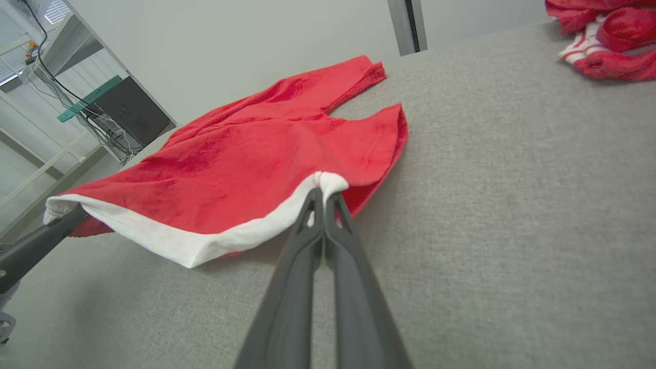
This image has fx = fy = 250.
### Which one's further back, the spot at pixel (480, 96) or the spot at pixel (49, 288)? Return JSON.
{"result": "spot at pixel (49, 288)"}

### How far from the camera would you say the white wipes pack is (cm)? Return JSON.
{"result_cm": null}

### is the spot at pixel (485, 162) further away than 10 centimeters from cam
Return JSON.
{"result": true}

